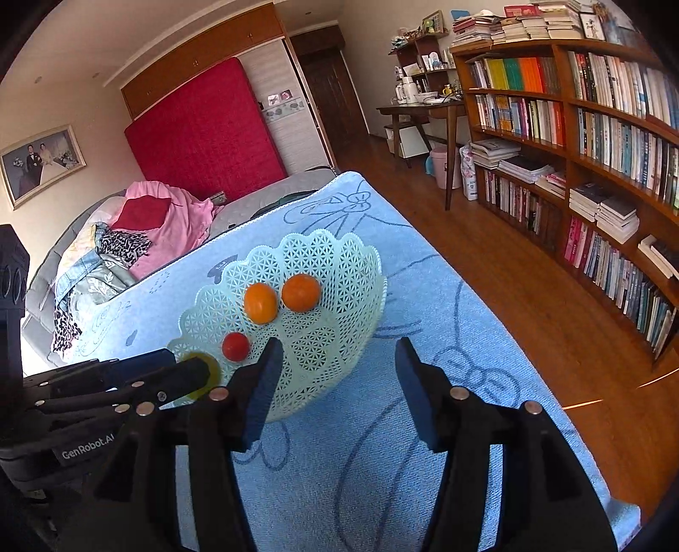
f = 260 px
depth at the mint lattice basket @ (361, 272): 23 cm.
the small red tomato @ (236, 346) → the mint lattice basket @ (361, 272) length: 14 cm.
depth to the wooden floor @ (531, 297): 93 cm.
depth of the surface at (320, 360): 21 cm.
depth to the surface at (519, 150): 118 cm.
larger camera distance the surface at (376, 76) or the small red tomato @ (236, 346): The surface at (376, 76).
